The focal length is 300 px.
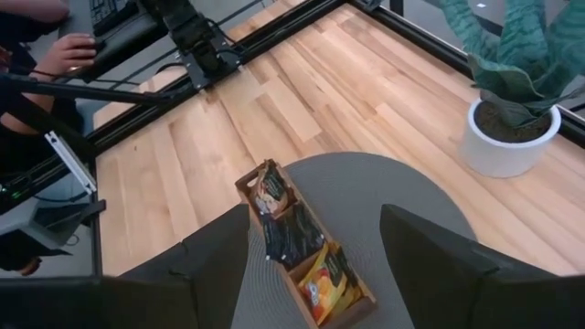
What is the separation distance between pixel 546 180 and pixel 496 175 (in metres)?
0.056

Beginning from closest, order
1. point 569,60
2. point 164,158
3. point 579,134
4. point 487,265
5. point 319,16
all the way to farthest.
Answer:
point 487,265, point 569,60, point 579,134, point 164,158, point 319,16

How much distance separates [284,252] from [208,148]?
31.9cm

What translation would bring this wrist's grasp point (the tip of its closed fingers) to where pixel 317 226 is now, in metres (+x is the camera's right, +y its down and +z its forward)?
(0.024, 0.057, 0.262)

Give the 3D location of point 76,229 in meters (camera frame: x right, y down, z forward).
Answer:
(-0.876, 0.261, 1.204)

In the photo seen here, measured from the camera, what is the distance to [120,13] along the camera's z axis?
2.988ft

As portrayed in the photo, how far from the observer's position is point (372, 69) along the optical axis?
57.8 cm

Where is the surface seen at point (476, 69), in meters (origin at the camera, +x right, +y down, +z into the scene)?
(0.178, -0.092, 0.280)

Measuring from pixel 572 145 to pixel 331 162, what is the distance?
325 mm

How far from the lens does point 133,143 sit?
690 mm

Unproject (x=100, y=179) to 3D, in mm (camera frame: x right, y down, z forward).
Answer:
(-426, 30, 661)

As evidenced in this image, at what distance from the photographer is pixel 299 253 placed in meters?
0.376

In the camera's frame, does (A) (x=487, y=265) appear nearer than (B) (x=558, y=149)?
Yes

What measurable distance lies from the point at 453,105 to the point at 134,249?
60.0 cm

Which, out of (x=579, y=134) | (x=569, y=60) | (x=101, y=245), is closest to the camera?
(x=569, y=60)

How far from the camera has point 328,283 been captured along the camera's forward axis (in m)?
0.332

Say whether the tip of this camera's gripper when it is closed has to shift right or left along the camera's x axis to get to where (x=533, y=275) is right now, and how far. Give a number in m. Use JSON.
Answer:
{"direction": "right", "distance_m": 0.039}

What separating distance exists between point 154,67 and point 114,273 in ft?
1.917

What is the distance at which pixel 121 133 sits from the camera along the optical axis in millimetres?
704

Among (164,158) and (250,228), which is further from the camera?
(164,158)

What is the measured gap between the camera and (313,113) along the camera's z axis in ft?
1.852

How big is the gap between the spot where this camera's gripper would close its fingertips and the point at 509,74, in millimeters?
256

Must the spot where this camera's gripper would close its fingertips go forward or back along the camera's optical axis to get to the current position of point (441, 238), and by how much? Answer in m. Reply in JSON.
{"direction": "back", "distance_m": 0.033}

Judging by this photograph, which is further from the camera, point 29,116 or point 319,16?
point 319,16

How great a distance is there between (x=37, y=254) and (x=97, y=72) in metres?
0.839

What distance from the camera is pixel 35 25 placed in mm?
1073

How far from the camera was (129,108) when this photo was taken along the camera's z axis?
0.744 m
